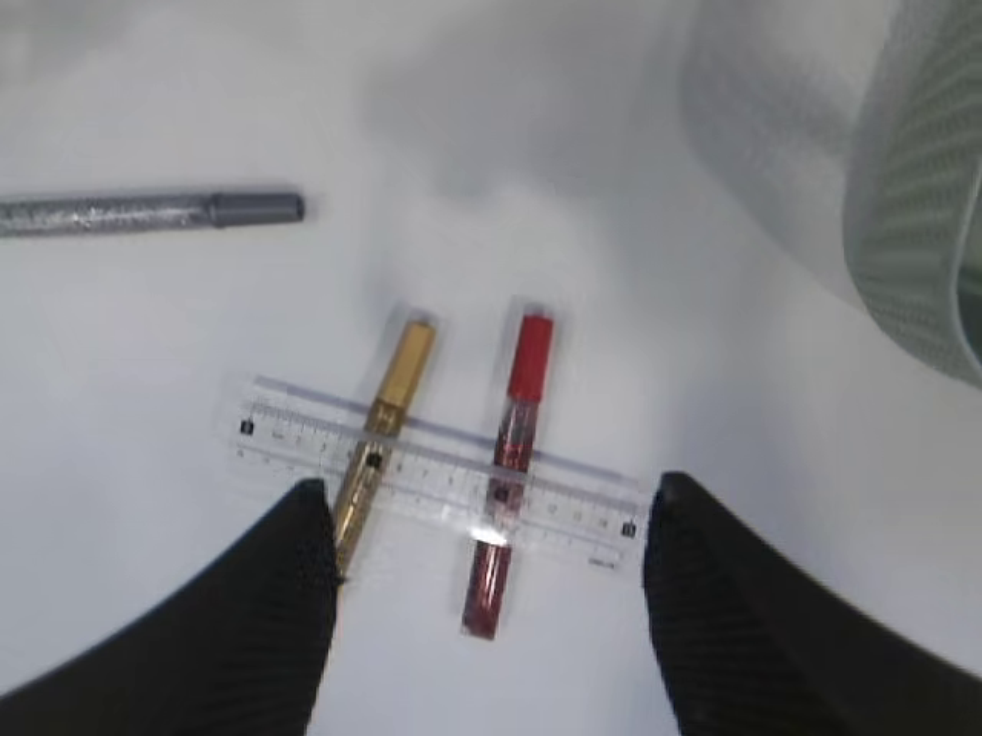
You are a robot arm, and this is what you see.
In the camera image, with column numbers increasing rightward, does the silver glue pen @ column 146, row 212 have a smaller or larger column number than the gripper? smaller
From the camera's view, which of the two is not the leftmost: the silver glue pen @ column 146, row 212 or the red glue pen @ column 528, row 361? the red glue pen
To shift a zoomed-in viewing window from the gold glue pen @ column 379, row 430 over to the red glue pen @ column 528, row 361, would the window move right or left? right
